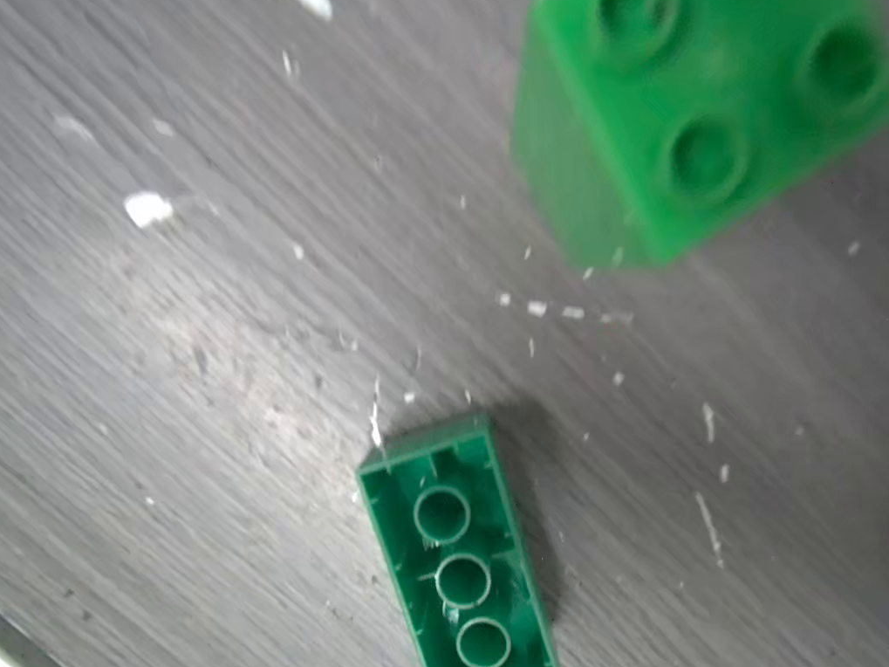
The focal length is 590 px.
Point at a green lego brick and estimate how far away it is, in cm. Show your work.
Pixel: (432, 484)
Edge pixels: (395, 587), (526, 550)
Apparent size = sqrt((526 - 395)^2 + (587 - 550)^2) = 136 px
Real size: about 3.2 cm
Depth = focal length * real size / apparent size = 590 * 3.2 / 136 = 13.9 cm
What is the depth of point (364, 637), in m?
0.164
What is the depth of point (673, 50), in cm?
6.2
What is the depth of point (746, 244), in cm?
13.8
